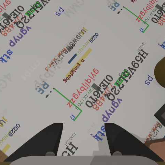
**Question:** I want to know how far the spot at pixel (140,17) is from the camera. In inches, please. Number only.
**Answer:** 11.8

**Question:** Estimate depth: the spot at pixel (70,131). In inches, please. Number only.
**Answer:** 9.9

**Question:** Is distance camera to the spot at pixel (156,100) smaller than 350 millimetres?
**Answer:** Yes.

